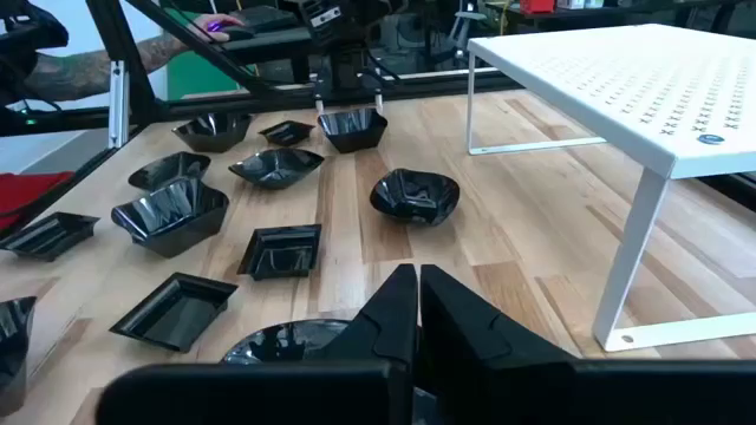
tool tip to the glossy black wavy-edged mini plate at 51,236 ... 43.2 centimeters
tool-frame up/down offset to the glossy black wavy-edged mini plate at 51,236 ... 9.8 centimeters down
